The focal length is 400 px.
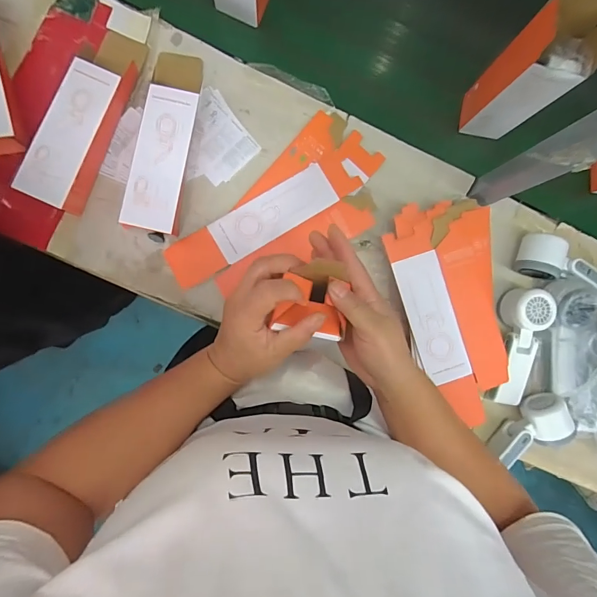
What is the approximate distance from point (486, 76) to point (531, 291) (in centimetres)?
29.1

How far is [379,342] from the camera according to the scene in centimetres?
33.6

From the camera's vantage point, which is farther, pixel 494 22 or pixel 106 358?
pixel 106 358

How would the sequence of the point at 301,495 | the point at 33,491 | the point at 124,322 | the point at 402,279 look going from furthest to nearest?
1. the point at 124,322
2. the point at 402,279
3. the point at 33,491
4. the point at 301,495

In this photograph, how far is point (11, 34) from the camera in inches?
20.90

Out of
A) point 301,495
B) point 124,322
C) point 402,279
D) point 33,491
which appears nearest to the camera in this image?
point 301,495

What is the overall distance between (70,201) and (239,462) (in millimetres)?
424

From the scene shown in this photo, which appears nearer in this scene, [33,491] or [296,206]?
[33,491]

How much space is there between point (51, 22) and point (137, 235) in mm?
297

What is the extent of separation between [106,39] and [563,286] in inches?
27.84

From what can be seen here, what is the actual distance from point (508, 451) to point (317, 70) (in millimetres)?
697

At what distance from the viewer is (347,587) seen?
183 mm

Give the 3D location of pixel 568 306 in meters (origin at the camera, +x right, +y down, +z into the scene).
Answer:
(0.363, 0.010, 0.526)

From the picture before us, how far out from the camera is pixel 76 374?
1250mm

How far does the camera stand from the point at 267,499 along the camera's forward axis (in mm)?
207

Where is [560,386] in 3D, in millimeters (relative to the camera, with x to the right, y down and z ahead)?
(367, 122, 552)

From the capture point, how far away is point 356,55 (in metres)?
0.691

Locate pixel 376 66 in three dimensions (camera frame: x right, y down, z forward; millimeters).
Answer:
(136, -407, 686)

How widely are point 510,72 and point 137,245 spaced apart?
1.657 feet

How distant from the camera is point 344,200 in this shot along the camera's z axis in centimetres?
54.3

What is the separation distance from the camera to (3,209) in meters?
0.530

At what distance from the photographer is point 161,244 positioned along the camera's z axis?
0.543 metres

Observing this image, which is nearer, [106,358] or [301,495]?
[301,495]
